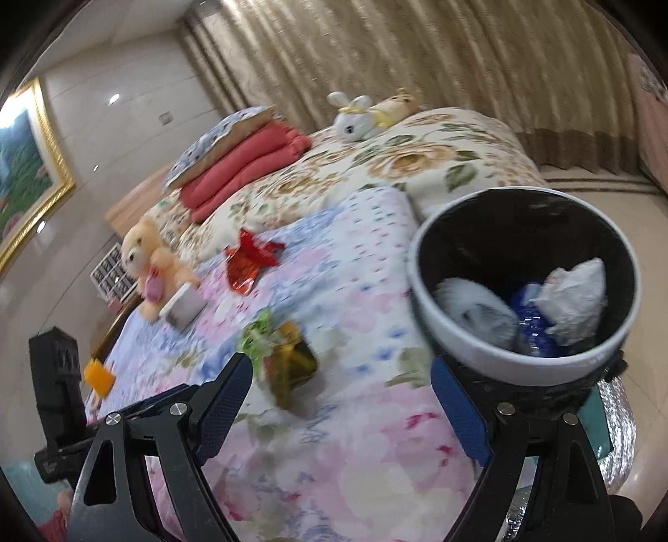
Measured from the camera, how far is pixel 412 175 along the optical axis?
1.371ft

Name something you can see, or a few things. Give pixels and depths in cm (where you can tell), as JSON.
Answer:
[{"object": "white bin", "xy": [464, 329]}, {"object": "pouch", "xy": [261, 333], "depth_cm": 21.2}]

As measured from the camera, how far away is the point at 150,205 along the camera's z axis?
1.108 m

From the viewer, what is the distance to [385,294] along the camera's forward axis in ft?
0.766

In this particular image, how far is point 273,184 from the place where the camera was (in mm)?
716

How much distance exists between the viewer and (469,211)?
23.0cm

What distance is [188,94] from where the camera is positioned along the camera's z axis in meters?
1.298

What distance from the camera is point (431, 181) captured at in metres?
0.397

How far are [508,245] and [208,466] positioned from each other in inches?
14.74

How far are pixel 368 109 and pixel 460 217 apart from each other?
679mm

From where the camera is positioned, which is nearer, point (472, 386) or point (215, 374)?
point (472, 386)

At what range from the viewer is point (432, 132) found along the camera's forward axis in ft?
1.642

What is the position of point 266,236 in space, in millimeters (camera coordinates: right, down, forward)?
(-151, -103, 507)

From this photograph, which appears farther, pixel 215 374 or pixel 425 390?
pixel 215 374

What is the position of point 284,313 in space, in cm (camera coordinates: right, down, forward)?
(-6.2, 3.0, 28.2)

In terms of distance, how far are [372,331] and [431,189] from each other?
0.306 metres

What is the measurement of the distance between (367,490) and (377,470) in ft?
0.048

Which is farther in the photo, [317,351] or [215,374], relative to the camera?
[215,374]
